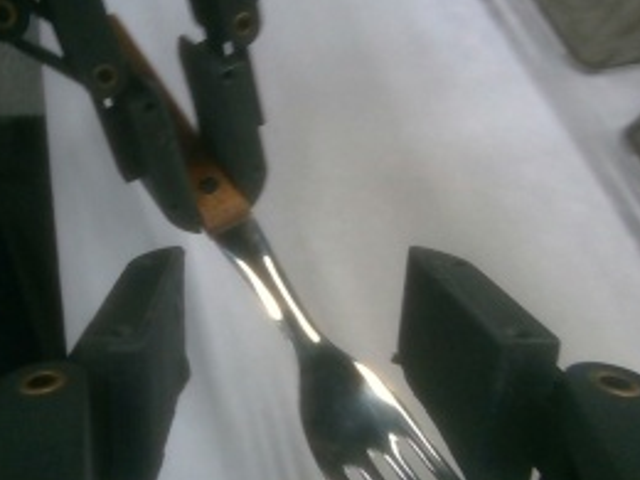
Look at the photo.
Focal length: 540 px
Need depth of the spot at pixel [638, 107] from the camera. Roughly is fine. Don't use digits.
ten inches
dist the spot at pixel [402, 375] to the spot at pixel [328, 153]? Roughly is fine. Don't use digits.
four inches
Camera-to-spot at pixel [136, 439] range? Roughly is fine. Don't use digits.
three inches
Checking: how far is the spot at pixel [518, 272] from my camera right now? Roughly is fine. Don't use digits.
eight inches
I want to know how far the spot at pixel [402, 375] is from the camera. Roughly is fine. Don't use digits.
seven inches
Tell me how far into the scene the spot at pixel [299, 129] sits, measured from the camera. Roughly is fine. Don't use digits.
nine inches
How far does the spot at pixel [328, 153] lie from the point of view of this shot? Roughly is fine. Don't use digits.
nine inches
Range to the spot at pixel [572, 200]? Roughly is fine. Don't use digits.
nine inches
